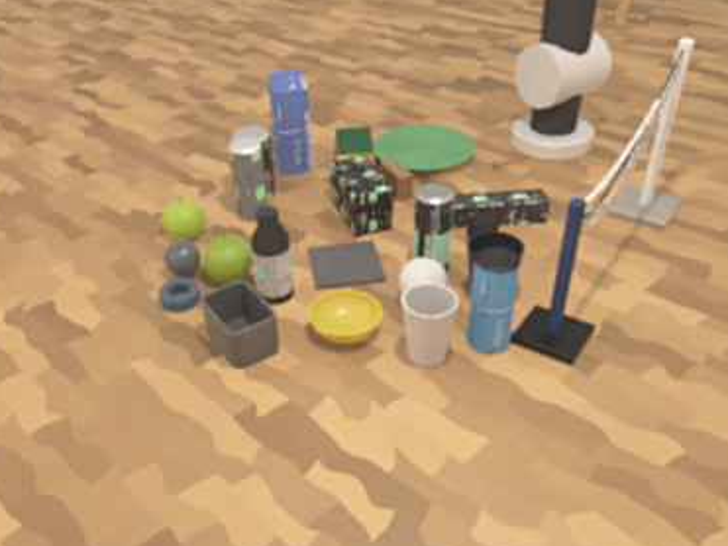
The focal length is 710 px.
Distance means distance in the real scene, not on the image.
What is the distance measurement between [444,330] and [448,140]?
2.073 ft

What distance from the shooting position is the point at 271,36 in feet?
6.592

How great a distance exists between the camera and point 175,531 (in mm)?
715

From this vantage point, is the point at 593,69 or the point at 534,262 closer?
the point at 534,262

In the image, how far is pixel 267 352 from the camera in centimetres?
92.2

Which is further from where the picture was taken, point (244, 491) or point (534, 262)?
point (534, 262)

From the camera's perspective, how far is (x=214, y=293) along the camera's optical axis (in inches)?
37.33

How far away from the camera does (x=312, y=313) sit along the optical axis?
966mm

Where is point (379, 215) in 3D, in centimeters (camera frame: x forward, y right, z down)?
(115.0, 2.3, -9.2)

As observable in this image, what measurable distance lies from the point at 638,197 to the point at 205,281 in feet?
2.341

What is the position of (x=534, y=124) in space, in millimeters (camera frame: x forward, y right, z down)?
(1369, 312, -273)

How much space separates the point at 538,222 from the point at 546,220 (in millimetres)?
12

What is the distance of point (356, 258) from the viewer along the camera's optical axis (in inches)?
43.33

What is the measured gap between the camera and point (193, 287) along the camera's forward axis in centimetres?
102.4

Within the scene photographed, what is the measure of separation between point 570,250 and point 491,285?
0.098 m

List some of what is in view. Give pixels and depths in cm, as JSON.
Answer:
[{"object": "box", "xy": [362, 195], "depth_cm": 111.9}, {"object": "can", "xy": [493, 299], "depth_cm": 87.8}]

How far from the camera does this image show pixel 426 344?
888mm
